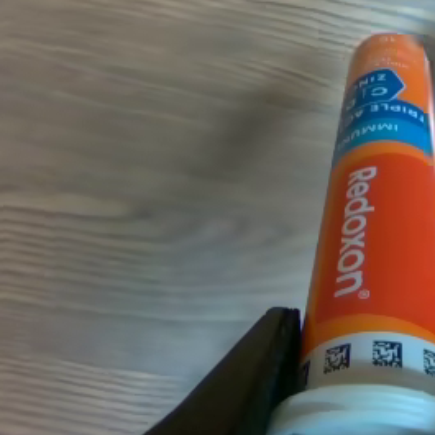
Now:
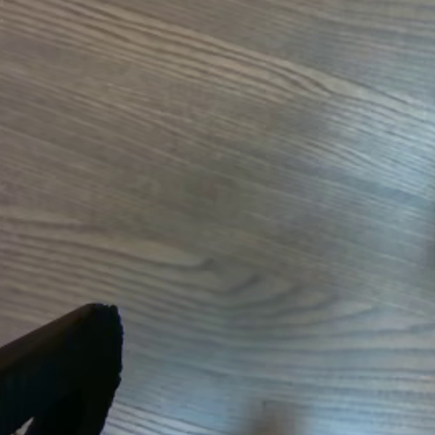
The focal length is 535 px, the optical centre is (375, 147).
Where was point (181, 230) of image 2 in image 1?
[102, 179]
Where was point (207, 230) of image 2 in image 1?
[131, 175]
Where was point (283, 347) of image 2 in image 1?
[236, 288]
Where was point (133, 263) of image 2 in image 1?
[56, 220]
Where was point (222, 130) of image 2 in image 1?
[127, 60]
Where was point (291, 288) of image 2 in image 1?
[236, 227]
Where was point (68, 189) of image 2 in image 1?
out of view
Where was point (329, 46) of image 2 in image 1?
out of view
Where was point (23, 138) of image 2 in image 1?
out of view
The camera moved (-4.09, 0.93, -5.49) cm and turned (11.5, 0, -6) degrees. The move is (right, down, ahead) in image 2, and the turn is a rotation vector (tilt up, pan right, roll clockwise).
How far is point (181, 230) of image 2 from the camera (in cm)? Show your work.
In image 1: (102, 179)
Lens distortion: small
With the camera's turn undone = (102, 179) rotated by (-11.5, 0, 6) degrees = (87, 259)
Disparity in x = 87 - 181 = -94 px
Pixels from centre = 87 - 375 = -288 px
Depth = (focal length * move right - pixels from centre * move ahead) / disparity = (535 * (-4.09) - (-288) * (-5.49)) / (-94) = (-2188.15 - 1581.12) / (-94) = -3769.27 / (-94) = 40.1 cm
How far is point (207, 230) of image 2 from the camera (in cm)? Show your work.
In image 1: (131, 175)
Lens distortion: small
With the camera's turn undone = (131, 175) rotated by (-11.5, 0, 6) degrees = (117, 258)
Disparity in x = 117 - 207 = -90 px
Pixels from centre = 117 - 375 = -258 px
Depth = (focal length * move right - pixels from centre * move ahead) / disparity = (535 * (-4.09) - (-258) * (-5.49)) / (-90) = (-2188.15 - 1416.42) / (-90) = -3604.57 / (-90) = 40.1 cm
